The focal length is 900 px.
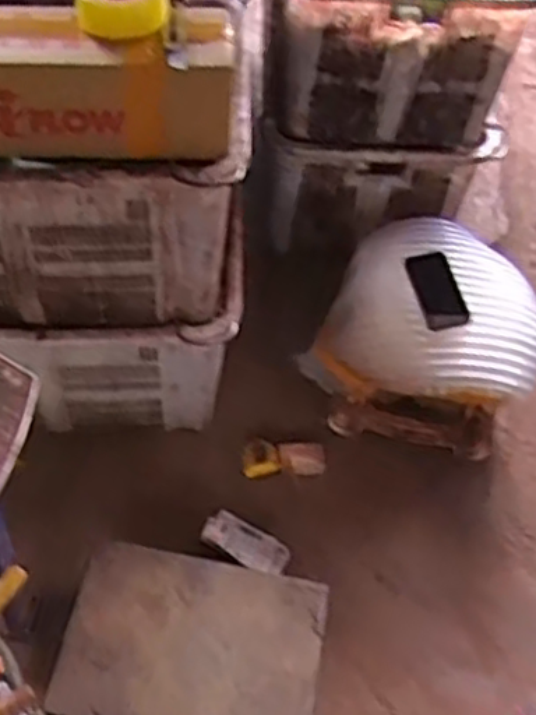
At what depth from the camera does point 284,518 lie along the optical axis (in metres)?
1.744

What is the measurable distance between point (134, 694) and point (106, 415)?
54.9 centimetres

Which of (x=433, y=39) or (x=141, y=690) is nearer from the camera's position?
(x=141, y=690)

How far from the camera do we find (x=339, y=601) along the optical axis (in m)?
1.670

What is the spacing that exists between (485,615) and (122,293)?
2.925 ft

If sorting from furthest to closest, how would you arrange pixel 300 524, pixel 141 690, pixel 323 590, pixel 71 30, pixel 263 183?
pixel 263 183 → pixel 300 524 → pixel 323 590 → pixel 141 690 → pixel 71 30

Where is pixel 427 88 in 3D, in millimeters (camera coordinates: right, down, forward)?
(326, -551, 1860)

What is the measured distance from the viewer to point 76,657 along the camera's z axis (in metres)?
1.429

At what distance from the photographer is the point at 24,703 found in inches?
43.97

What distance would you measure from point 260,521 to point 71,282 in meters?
0.608

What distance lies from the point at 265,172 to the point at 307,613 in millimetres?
959

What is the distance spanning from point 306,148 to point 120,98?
78.4 centimetres

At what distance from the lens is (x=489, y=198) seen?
2.553m

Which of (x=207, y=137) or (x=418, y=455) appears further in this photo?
(x=418, y=455)

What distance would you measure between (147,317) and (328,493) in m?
0.541

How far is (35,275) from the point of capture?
140.5cm

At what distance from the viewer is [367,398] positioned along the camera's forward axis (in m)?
1.824

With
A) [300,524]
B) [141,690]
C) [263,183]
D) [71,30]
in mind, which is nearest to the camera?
[71,30]

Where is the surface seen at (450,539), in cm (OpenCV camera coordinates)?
(35.0, 35.2, 176.0)

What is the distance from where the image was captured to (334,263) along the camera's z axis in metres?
2.201

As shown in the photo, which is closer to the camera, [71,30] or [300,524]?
[71,30]

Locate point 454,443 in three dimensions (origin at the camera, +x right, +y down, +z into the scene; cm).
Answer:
(37.7, 17.5, 185.1)

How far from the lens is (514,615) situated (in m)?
1.696
